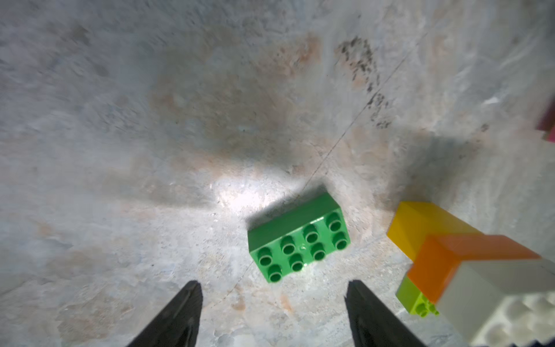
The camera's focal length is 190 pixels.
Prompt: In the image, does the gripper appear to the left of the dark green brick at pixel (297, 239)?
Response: Yes

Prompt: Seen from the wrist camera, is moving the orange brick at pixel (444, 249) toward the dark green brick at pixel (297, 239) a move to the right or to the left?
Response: Left

